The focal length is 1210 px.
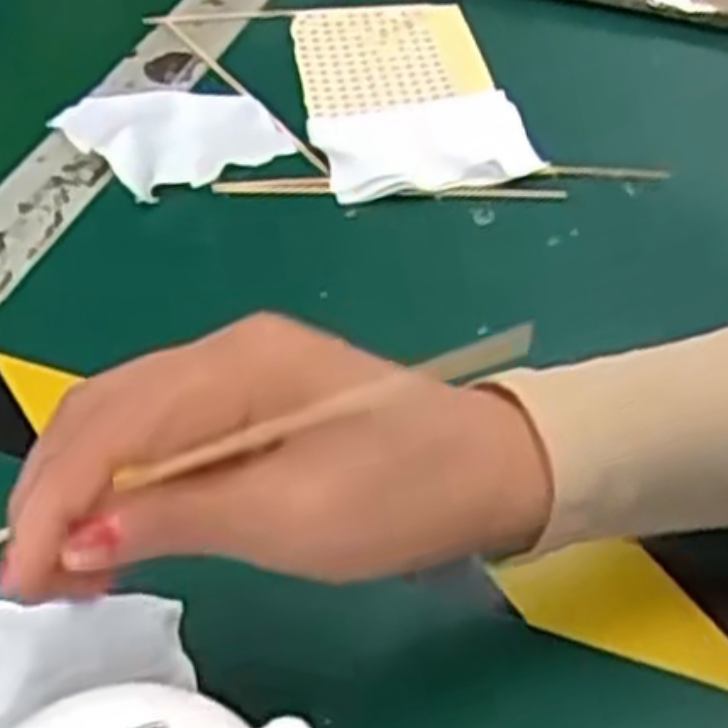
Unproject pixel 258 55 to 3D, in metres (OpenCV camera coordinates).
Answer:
(-0.052, -0.152, 0.585)

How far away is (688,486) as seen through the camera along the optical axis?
324mm

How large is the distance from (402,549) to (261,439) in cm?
4.1

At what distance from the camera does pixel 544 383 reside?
317 mm

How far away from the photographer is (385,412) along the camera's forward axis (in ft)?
0.903

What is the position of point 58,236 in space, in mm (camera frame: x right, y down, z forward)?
(-123, -52, 491)

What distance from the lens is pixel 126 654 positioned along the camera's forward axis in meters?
0.352

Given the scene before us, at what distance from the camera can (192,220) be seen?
50.1cm

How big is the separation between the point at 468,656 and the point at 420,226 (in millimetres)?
193

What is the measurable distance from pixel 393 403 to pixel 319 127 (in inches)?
11.05

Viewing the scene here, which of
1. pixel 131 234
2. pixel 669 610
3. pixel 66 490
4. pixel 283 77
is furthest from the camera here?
pixel 283 77

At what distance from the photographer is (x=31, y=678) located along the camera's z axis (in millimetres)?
340

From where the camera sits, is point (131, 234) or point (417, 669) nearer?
point (417, 669)

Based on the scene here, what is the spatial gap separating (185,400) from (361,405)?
3.9cm

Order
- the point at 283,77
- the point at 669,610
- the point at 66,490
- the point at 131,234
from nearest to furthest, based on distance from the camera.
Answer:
the point at 66,490, the point at 669,610, the point at 131,234, the point at 283,77

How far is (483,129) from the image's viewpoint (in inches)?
20.76

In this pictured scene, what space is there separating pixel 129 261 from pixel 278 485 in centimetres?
24.0

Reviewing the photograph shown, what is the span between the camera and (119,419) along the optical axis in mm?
277

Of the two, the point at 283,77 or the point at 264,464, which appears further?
the point at 283,77

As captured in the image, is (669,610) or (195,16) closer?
(669,610)

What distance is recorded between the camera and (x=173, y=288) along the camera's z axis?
0.491 meters

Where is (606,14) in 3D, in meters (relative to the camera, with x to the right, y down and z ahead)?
(0.127, -0.182, 0.609)

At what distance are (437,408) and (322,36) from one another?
362 millimetres
